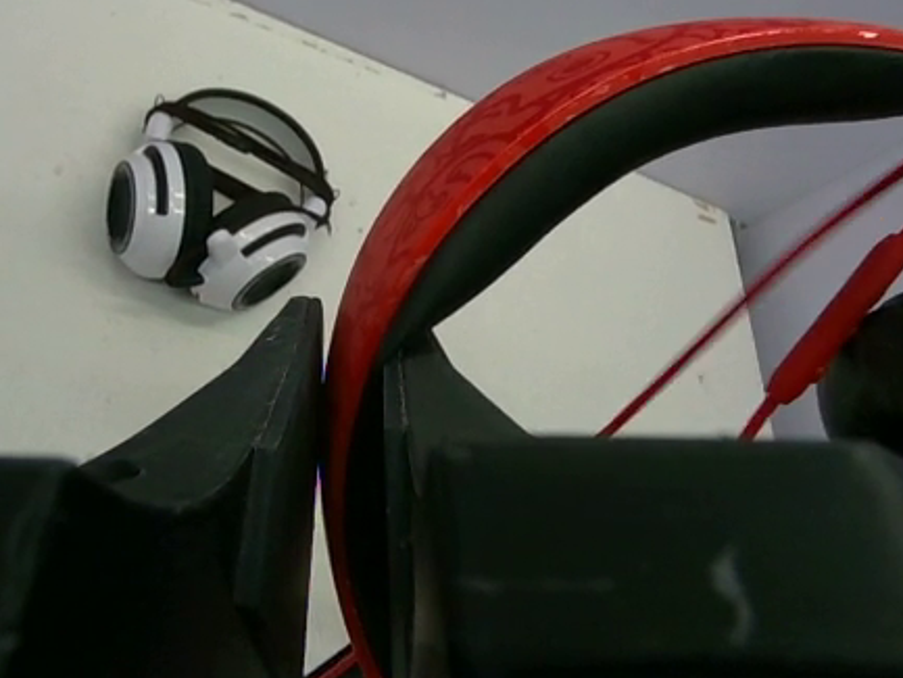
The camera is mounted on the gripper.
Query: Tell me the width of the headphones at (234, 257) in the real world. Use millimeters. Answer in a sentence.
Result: The real width of the headphones at (234, 257) is roughly 137 millimetres.
